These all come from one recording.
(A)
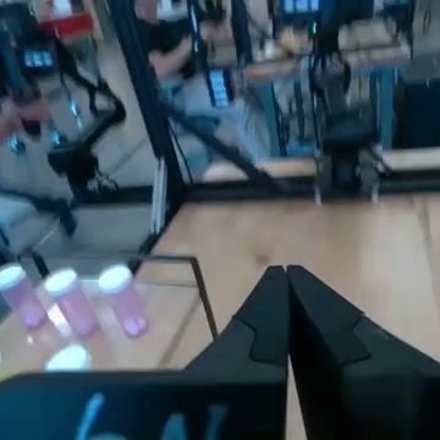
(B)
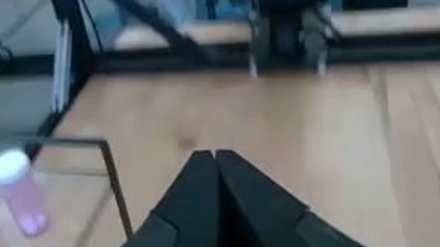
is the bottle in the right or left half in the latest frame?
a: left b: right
a
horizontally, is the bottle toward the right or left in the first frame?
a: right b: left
b
